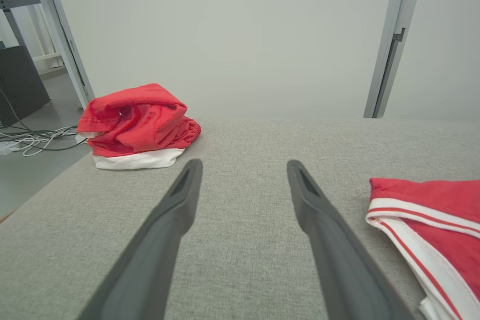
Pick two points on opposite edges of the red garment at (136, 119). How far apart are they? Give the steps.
True size ≈ 14.4 cm
Edge pixels: (78, 127), (184, 114)
Size in pixels = √((184 - 78)² + (127 - 114)²) = 107 px
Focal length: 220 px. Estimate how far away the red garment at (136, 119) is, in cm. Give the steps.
Depth = focal length × true size / size in pixels = 220 × 14.4 / 107 = 29.6 cm
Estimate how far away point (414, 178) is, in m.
0.26
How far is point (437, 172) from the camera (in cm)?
26.2
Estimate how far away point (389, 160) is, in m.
0.29
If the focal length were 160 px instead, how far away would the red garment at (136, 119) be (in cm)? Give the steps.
Depth = focal length × true size / size in pixels = 160 × 14.4 / 107 = 21.5 cm
